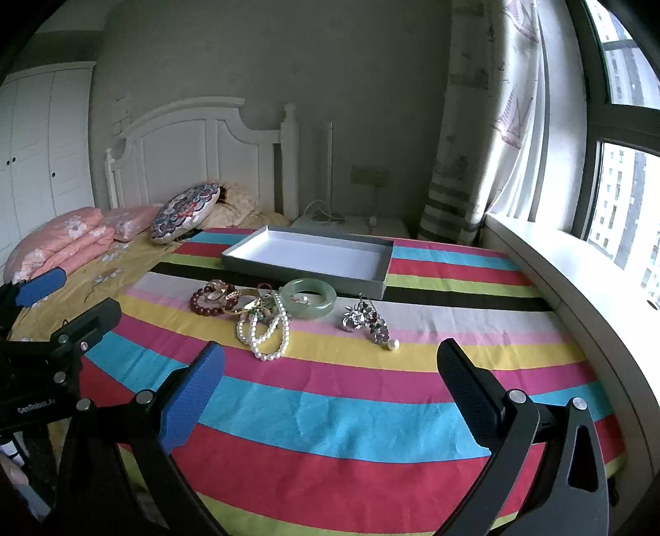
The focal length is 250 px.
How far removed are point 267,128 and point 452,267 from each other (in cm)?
108.8

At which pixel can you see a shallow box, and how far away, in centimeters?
[307,258], 48.4 centimeters

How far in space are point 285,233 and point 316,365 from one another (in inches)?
14.09

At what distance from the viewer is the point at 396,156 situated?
1.063 metres

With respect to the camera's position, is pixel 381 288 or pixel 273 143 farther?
pixel 273 143

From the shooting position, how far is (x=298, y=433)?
194 mm

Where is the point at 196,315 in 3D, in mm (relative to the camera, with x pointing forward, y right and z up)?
(333, -200, -64)

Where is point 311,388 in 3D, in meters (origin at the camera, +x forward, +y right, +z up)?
(0.240, -0.021, -0.119)

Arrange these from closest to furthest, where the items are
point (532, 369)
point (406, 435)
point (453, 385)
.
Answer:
point (453, 385), point (406, 435), point (532, 369)

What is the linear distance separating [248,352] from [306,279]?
0.145m

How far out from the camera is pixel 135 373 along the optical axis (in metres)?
0.224

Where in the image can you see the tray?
(264, 258)

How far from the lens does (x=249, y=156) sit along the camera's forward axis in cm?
115.7

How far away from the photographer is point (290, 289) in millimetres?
368

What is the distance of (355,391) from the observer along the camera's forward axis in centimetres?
23.7

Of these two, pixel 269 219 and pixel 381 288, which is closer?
pixel 381 288

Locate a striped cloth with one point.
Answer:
(330, 412)

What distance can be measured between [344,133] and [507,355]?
1.098 meters

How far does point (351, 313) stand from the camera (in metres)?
0.336

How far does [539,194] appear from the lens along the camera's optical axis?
601 millimetres

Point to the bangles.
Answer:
[243,301]
